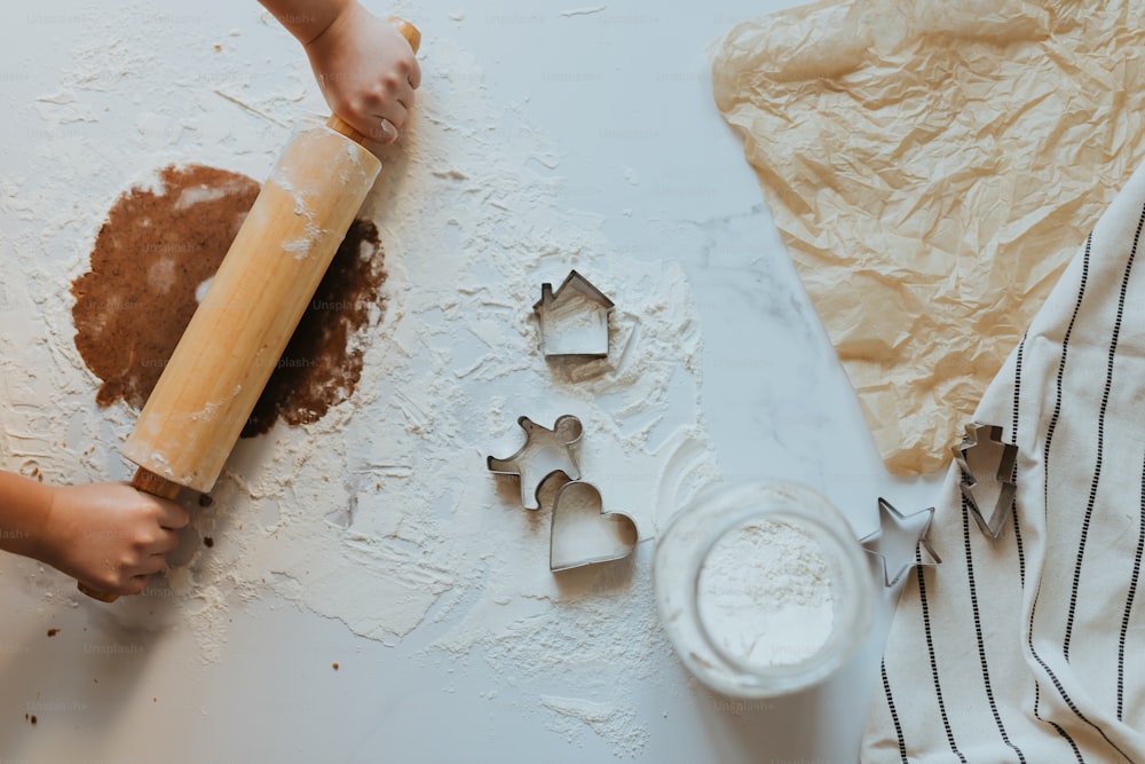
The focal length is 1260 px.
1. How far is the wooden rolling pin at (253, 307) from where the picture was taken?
30.8 in
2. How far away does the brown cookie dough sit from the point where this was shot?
33.1 in
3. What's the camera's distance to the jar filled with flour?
29.7 in
